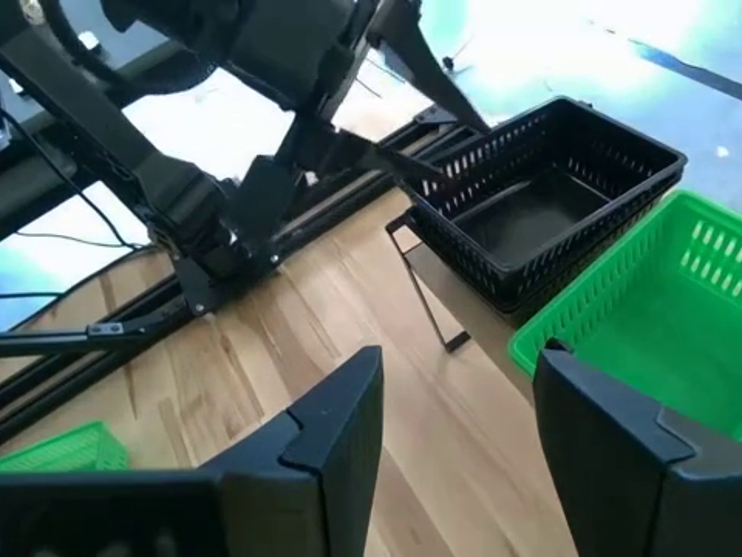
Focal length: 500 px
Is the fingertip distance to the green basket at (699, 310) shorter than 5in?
No.

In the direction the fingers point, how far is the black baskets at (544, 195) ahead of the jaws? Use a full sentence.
The black baskets at (544, 195) lies ahead of the gripper tips, along the gripper axis, by 31.1cm.

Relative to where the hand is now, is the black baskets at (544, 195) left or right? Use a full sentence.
Measured against the claw, the black baskets at (544, 195) lies right.

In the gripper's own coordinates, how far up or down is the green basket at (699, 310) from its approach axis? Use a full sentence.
For the arm to point straight at the green basket at (699, 310), its up/down shift in the gripper frame is 7.5cm down.

